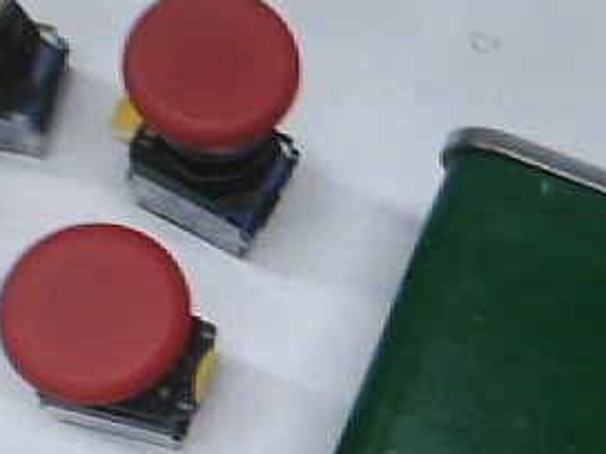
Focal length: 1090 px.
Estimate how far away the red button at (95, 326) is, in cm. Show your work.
Real span ≈ 3.7 cm
Edge pixels: (84, 225), (104, 401)
Span in pixels = sqrt((104 - 84)^2 + (401 - 225)^2) = 177 px
Distance = focal length * real span / span in pixels = 1090 * 3.7 / 177 = 22.8 cm
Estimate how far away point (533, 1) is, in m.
0.332
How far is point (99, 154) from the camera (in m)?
0.306
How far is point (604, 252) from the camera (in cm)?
24.0
